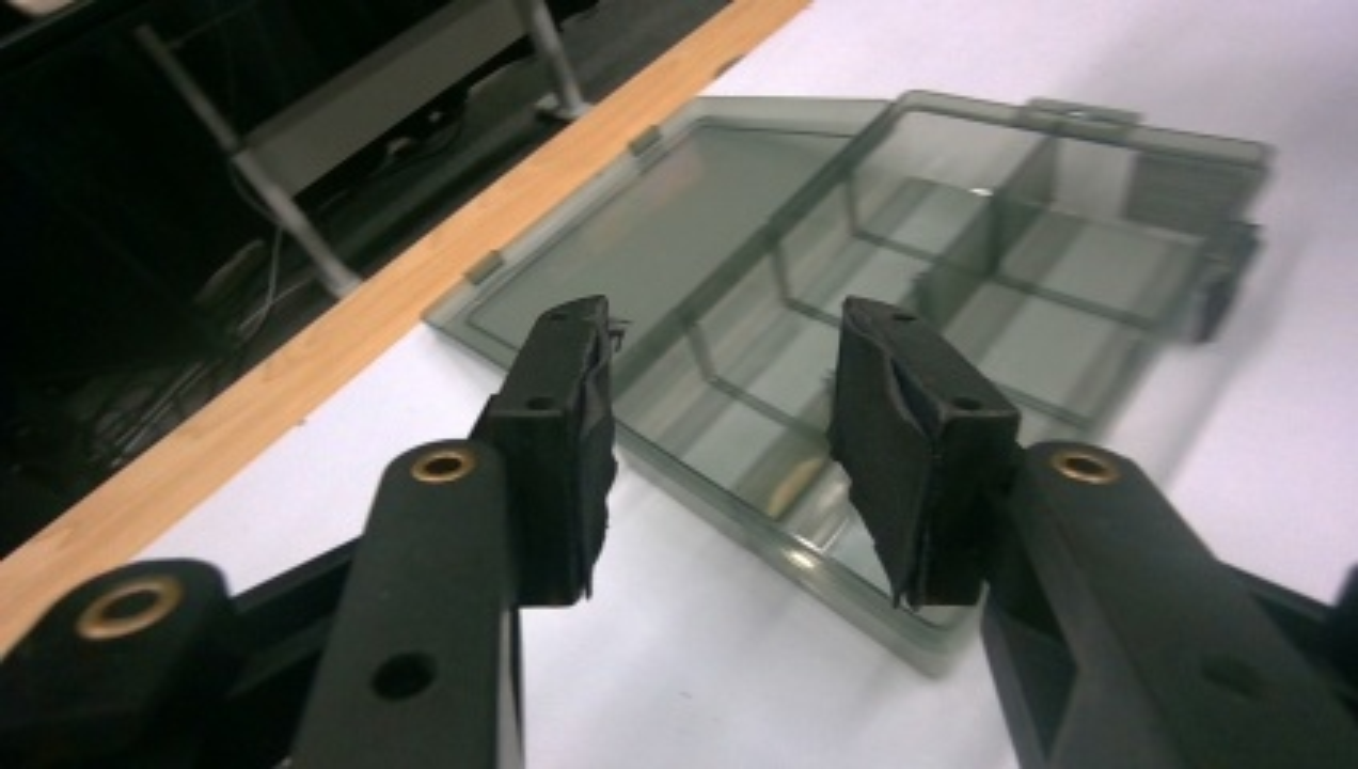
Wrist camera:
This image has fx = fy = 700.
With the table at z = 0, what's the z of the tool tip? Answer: 12.5 cm
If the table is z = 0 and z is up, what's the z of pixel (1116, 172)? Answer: 2.4 cm
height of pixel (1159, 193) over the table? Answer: 2.0 cm
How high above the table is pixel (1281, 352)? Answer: 0.0 cm
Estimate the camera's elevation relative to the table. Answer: 20.2 cm
